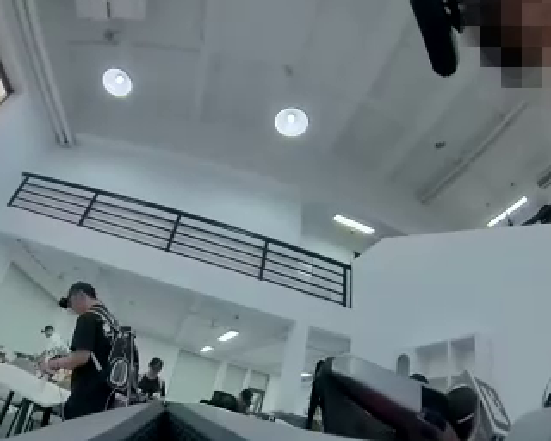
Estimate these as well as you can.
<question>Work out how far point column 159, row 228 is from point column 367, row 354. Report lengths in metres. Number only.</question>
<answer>3.58</answer>
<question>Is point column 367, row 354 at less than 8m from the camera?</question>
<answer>Yes.</answer>
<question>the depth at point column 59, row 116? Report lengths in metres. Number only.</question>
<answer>3.67</answer>
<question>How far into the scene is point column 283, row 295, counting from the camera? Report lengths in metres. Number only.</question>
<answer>3.92</answer>
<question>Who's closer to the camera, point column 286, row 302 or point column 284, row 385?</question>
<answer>point column 284, row 385</answer>
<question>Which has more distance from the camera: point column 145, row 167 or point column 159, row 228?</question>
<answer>point column 145, row 167</answer>
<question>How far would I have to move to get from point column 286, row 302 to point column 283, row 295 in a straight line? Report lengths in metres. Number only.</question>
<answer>0.12</answer>
